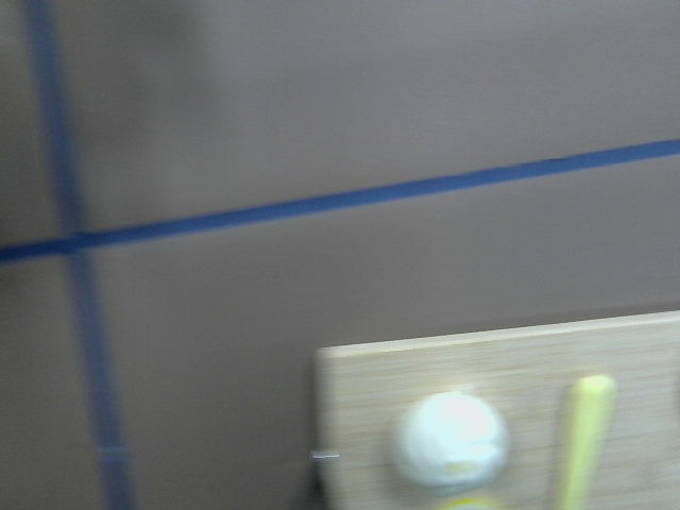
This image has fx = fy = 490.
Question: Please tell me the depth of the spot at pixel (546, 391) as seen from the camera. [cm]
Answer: Approx. 31.5 centimetres

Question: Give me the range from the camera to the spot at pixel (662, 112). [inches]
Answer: Approx. 12.5 inches

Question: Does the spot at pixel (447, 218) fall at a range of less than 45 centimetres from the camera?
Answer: Yep

